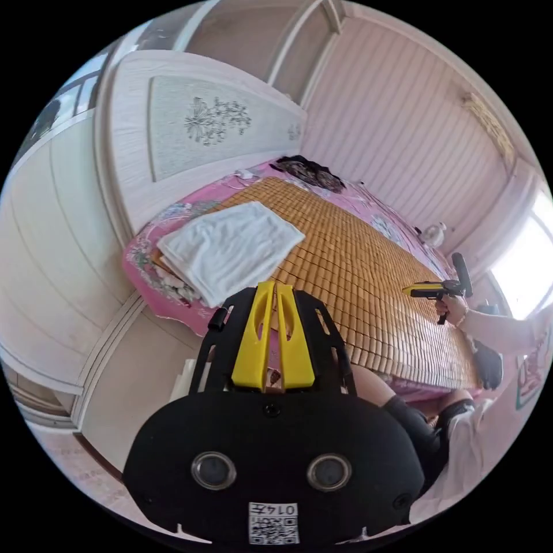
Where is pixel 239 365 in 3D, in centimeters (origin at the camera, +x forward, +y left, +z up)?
(6.4, 1.6, -3.9)

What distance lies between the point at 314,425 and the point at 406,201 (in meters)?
2.471

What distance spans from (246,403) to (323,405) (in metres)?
0.027

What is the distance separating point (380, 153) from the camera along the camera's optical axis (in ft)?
4.252

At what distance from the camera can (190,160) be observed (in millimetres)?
500

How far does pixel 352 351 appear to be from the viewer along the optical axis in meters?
0.304

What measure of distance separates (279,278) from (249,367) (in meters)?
0.287

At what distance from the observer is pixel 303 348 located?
0.072m

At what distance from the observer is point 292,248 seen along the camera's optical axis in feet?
1.382

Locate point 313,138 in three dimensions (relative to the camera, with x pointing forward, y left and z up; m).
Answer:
(1.398, -0.399, 1.532)

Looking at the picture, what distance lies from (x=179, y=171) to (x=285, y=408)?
0.737 m

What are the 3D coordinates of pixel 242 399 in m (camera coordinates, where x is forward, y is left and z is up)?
(0.047, 0.012, -0.043)

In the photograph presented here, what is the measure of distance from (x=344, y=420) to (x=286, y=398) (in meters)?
0.022

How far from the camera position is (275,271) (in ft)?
1.171

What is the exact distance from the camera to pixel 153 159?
1.143 ft

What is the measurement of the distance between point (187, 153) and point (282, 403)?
0.744 meters

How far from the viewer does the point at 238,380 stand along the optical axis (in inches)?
2.30

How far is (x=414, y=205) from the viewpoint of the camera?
1543 mm
